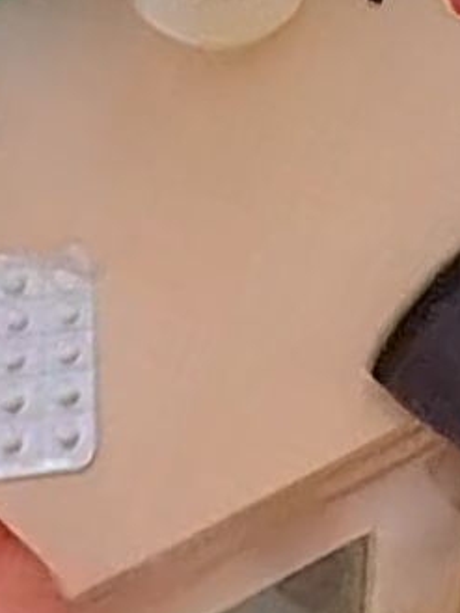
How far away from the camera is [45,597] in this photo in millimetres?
297

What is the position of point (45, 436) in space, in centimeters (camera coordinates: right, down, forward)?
(-5.9, 4.1, 39.7)

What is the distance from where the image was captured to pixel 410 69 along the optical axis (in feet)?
1.613

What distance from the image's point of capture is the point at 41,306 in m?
0.422

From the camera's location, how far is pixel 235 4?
46.3 cm

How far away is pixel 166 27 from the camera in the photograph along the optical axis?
0.478 meters

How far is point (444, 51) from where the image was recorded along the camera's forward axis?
487mm

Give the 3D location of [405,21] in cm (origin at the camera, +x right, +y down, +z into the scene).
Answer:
(7.4, -12.1, 49.2)

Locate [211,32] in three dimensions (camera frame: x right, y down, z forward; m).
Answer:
(-0.008, -0.110, 0.471)

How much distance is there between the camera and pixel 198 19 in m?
0.465

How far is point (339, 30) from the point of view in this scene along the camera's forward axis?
49.9 cm

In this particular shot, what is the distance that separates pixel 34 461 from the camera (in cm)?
39.3
